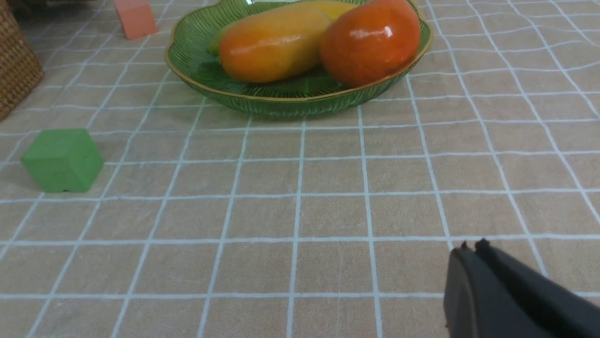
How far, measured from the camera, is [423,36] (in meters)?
0.380

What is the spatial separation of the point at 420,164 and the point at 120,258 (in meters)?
0.215

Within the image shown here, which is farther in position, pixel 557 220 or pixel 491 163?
pixel 491 163

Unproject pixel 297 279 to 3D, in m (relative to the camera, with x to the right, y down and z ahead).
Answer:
(-0.007, 0.060, 0.249)

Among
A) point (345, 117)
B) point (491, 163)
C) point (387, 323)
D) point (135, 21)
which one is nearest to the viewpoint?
point (387, 323)

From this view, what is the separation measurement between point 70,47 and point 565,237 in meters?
0.534

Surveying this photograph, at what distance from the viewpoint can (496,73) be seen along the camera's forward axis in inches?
15.68

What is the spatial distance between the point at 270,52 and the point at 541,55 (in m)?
0.263

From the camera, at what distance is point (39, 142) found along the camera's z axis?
30.6 centimetres

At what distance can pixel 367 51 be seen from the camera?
0.321 m

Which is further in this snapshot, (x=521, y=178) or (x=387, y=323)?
(x=521, y=178)

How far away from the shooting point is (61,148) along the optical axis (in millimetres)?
297

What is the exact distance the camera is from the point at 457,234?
0.871 feet

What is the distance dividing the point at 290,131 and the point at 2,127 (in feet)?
0.863

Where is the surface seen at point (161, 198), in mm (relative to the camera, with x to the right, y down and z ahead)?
(-107, 16, 307)

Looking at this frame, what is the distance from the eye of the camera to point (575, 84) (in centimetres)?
37.5

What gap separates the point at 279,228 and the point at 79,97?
0.268 m

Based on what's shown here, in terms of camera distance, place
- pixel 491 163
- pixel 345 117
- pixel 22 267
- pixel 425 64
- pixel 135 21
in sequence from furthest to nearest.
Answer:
pixel 135 21
pixel 425 64
pixel 345 117
pixel 491 163
pixel 22 267

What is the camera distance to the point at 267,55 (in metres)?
0.373

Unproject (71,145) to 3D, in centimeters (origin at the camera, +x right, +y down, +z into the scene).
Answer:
(-16.6, -2.2, 29.9)

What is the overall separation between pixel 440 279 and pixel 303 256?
81 mm

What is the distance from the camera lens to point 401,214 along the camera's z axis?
0.920 ft

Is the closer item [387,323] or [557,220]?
[387,323]
